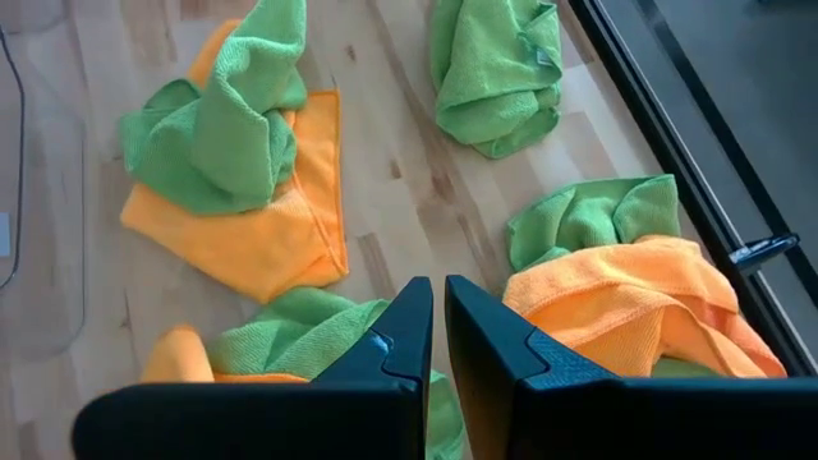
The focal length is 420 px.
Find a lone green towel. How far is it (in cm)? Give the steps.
Location: (492, 70)
Edges: (432, 79), (560, 79)
Size in pixels = 560 − 432 = 128 px
Actual size ≈ 13.2 cm
Depth = focal length × actual size / size in pixels = 420 × 13.2 / 128 = 43.3 cm
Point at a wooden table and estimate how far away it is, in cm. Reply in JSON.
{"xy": [409, 192], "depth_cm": 40.5}
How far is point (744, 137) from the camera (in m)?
1.540
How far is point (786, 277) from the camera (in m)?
1.388
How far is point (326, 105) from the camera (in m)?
0.416
